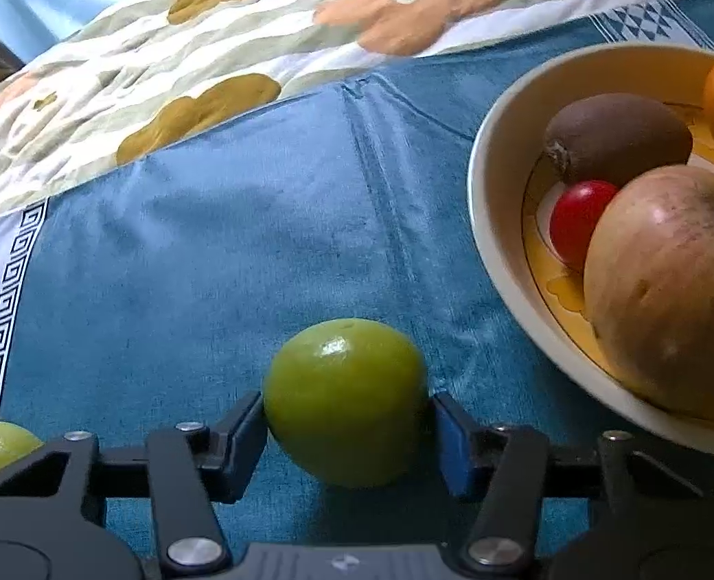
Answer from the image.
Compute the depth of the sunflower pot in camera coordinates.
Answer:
sunflower pot not found
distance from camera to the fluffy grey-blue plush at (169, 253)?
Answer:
no fluffy grey-blue plush in view
If you stretched a string from pixel (344, 314) straight to pixel (492, 176), how long would it be?
Answer:
around 8.0 centimeters
Locate a kiwi and estimate the distance from the camera (centimeters).
Answer:
(618, 135), 17.4 centimeters
